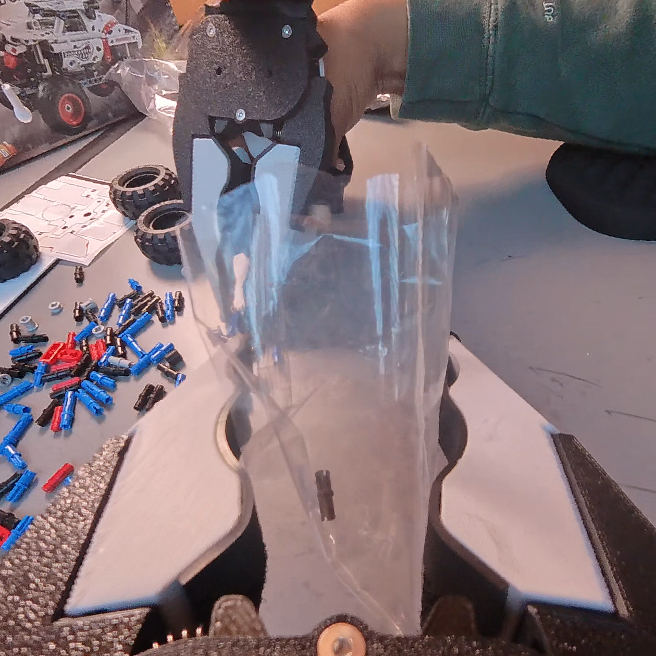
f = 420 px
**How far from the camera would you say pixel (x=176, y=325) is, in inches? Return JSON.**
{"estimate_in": 11.0}

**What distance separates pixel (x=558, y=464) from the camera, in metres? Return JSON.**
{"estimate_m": 0.079}

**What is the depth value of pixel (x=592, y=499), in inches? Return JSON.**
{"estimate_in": 2.8}

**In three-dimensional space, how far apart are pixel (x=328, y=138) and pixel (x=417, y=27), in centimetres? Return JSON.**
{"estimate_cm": 10.2}

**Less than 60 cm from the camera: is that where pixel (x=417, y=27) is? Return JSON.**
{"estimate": true}

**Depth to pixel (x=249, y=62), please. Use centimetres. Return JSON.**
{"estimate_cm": 23.8}

